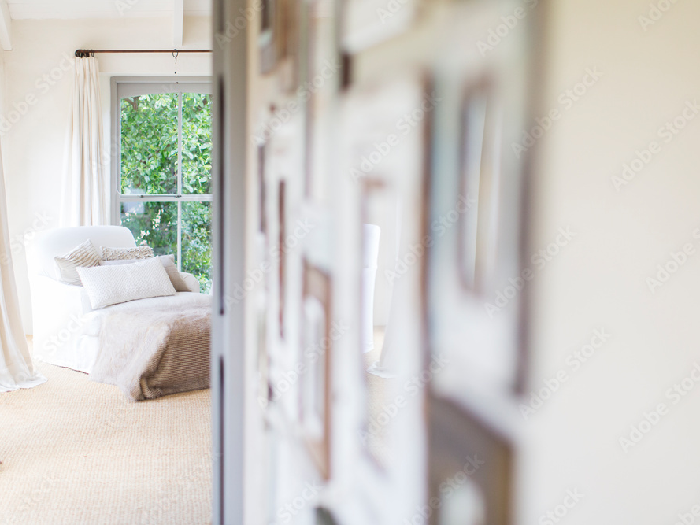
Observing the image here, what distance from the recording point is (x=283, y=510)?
1.04m

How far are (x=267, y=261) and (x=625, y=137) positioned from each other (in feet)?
2.29

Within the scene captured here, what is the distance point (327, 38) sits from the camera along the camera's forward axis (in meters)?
0.76

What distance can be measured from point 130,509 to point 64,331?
2235mm

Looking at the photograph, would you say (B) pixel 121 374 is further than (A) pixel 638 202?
Yes

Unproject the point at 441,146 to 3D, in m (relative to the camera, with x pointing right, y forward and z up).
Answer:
(0.07, 0.51, 0.09)

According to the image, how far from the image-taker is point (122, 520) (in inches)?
82.3

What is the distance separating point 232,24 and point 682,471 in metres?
0.98

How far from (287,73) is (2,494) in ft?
6.89

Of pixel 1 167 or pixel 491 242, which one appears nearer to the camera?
pixel 491 242

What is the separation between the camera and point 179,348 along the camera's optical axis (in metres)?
3.52

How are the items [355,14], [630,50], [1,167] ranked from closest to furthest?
[630,50] < [355,14] < [1,167]

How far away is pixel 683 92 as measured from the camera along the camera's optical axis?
474 mm

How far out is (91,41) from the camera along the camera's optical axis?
16.7 ft

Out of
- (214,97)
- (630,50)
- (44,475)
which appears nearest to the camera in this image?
(630,50)

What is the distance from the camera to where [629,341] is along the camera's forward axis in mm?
480

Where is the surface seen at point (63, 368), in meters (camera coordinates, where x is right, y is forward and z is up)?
(-1.86, 4.06, -0.69)

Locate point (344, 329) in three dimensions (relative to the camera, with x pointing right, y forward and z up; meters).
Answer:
(-0.01, 0.76, -0.08)

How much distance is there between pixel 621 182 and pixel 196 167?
5282 millimetres

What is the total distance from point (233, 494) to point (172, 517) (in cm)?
108

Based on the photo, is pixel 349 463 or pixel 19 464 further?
pixel 19 464

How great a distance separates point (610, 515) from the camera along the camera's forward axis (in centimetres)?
49

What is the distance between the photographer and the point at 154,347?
3420 millimetres
